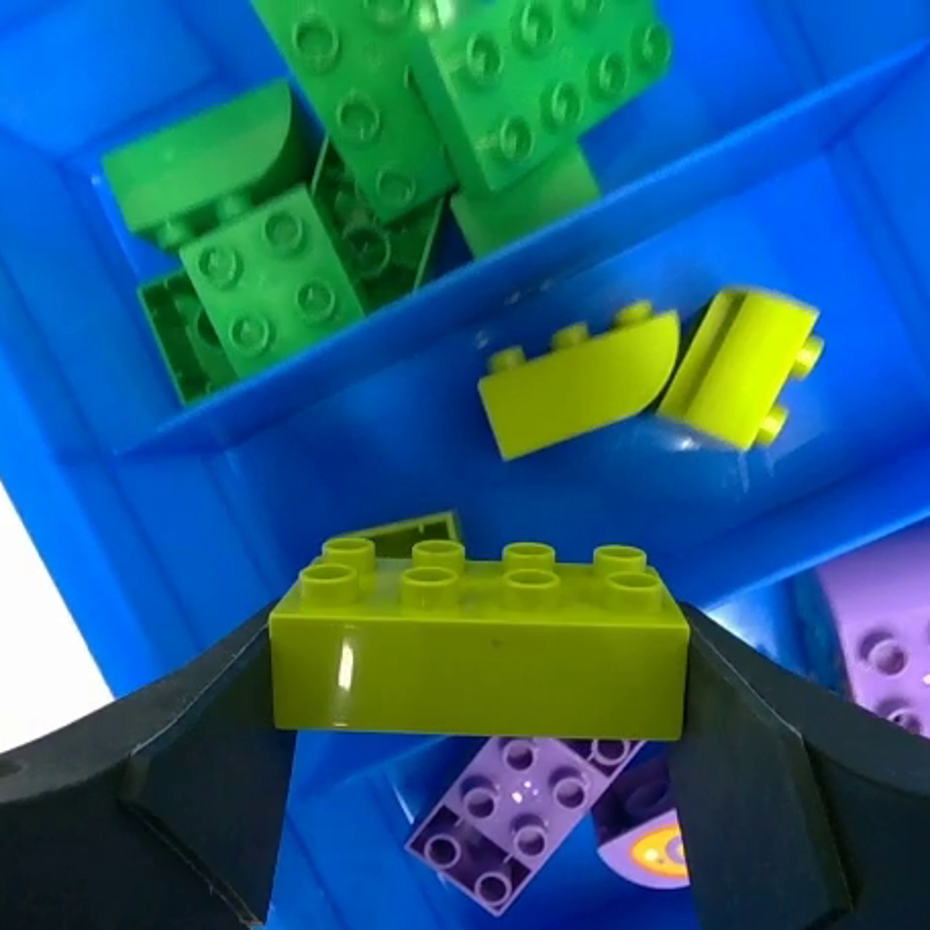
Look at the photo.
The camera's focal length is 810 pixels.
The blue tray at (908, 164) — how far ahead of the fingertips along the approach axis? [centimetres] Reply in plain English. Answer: The gripper's remaining advance to be level with the blue tray at (908, 164) is 8.1 cm.
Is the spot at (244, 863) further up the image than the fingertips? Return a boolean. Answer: False.
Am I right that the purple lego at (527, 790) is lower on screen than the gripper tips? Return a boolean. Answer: True.
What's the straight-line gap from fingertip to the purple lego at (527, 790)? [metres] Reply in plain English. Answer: Right now, the purple lego at (527, 790) is 0.075 m from the gripper tips.
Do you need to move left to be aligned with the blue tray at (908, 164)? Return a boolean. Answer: False
